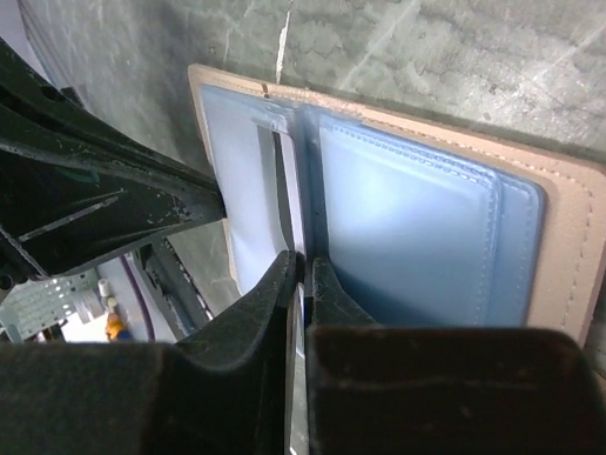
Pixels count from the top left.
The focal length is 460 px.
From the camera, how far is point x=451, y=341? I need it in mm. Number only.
33
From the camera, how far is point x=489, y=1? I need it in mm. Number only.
78
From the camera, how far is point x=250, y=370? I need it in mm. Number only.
48
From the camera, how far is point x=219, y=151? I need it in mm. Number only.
183
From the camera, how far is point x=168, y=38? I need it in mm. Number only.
207
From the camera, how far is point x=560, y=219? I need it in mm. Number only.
78
